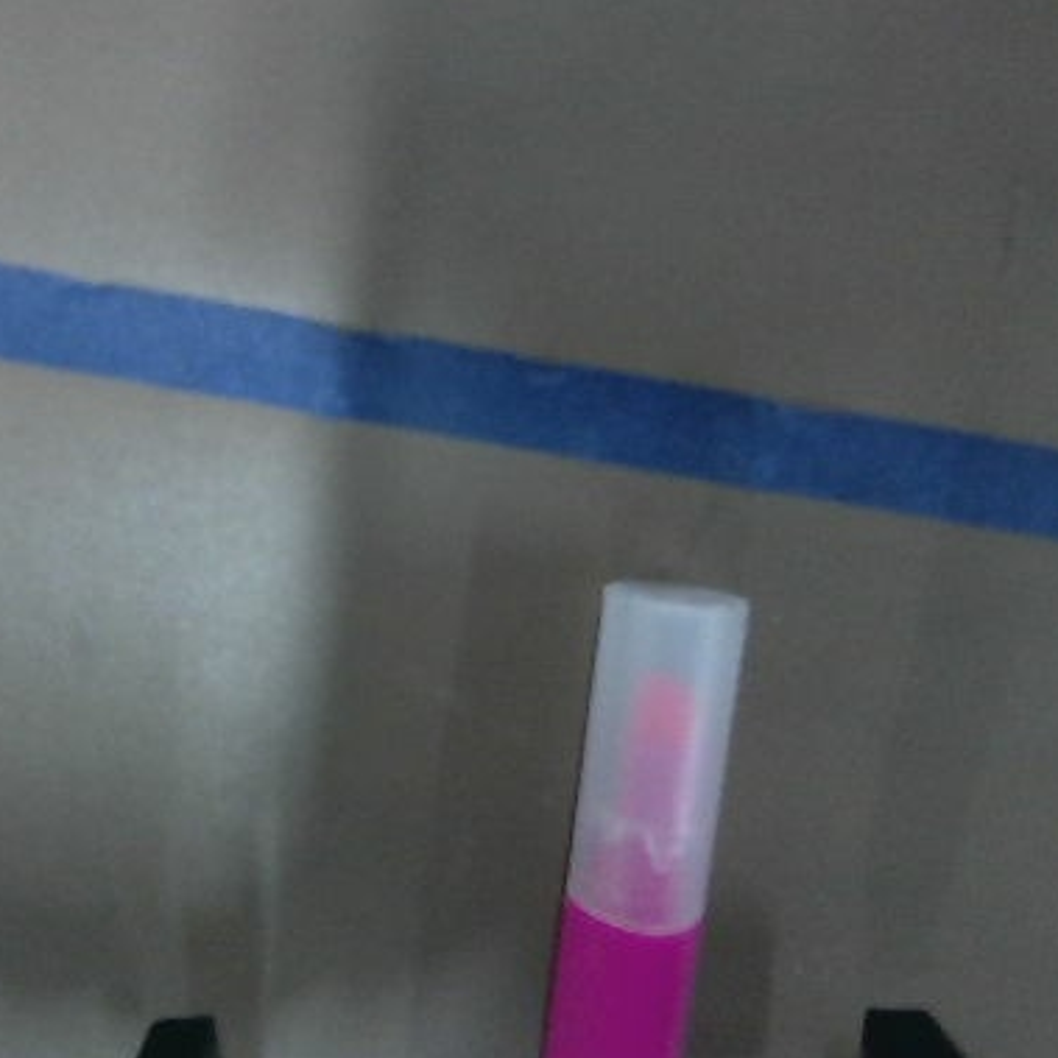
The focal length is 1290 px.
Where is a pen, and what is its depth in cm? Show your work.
Location: (671, 637)
Endpoints: (563, 919), (699, 938)
Size in the image = √((699 − 563)² + (938 − 919)²) = 137 px
Physical size ≈ 1.5 cm
Depth = focal length × physical size / size in the image = 1290 × 1.5 / 137 = 14.1 cm
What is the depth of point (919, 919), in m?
0.155
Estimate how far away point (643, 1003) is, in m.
0.145
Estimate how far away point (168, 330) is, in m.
0.139
